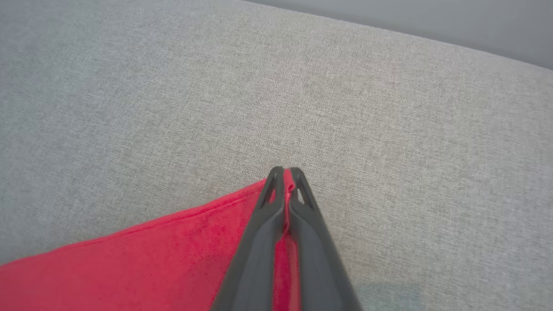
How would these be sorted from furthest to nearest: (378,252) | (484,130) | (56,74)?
(56,74)
(484,130)
(378,252)

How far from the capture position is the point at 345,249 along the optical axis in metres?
0.154

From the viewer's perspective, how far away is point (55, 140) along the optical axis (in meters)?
0.189

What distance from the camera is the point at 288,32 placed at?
8.48 inches

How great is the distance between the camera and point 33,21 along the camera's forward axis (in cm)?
23.9

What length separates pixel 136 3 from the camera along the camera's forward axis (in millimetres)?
239

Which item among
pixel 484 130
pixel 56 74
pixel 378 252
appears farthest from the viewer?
pixel 56 74

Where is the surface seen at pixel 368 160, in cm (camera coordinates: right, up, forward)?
(6.8, -0.4, 17.0)

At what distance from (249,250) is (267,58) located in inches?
7.09

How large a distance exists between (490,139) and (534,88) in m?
0.077

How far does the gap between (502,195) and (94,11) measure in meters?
0.409

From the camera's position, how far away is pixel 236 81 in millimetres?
197

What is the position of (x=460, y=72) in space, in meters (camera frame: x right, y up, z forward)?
(0.160, 0.073, 0.194)

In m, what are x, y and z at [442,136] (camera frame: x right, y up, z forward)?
(0.128, 0.015, 0.174)

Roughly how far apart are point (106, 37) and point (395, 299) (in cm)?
33.1

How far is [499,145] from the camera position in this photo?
0.170 meters

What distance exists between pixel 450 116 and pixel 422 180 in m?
0.061

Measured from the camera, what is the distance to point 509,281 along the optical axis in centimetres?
14.4

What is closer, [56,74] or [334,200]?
[334,200]

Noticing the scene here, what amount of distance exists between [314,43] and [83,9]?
0.255 m

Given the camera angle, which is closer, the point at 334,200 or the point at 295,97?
the point at 334,200

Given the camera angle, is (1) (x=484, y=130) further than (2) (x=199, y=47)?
No

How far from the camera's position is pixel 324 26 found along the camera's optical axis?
21.8 cm
